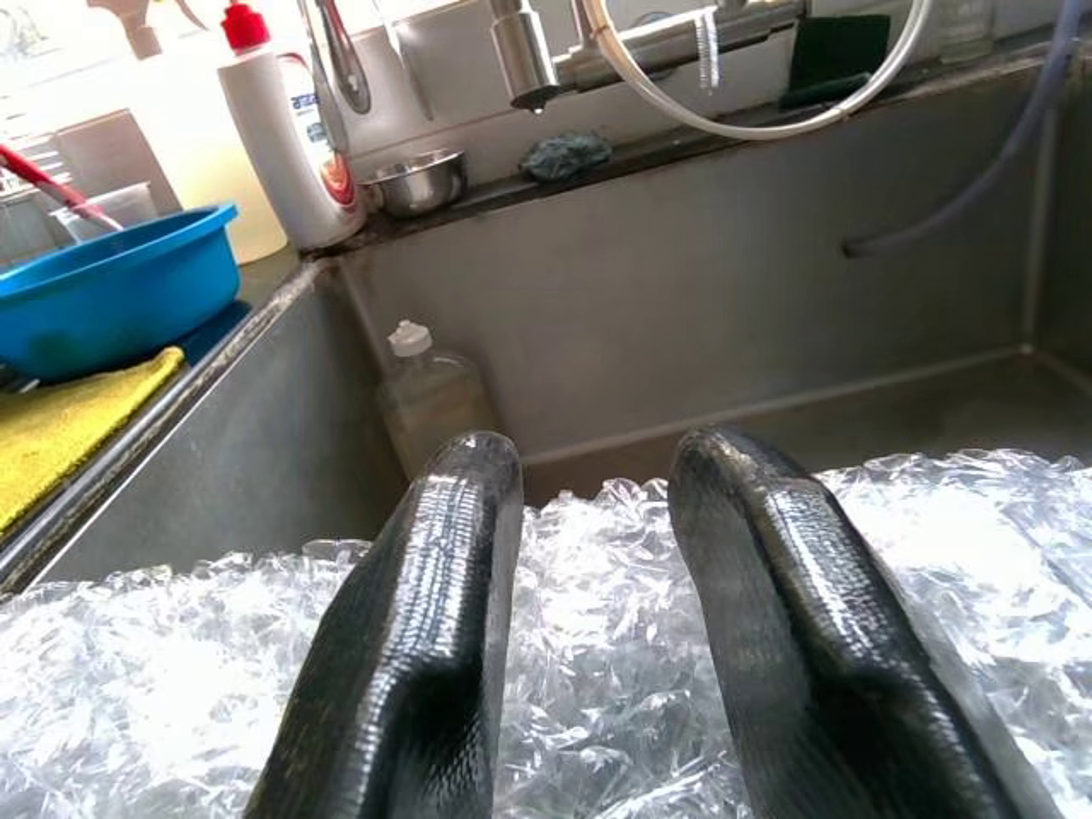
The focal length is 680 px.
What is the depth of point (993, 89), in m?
0.463
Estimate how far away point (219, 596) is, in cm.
12.5
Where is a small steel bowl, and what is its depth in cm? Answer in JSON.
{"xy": [415, 186], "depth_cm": 49.6}
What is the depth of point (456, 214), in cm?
50.1
